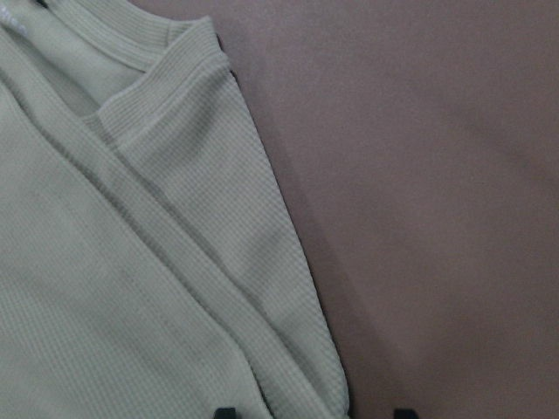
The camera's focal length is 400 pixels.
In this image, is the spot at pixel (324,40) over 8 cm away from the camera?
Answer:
yes
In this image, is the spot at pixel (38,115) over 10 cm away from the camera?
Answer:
yes
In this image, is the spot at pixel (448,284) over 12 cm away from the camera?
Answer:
yes
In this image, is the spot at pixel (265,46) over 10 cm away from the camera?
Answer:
yes
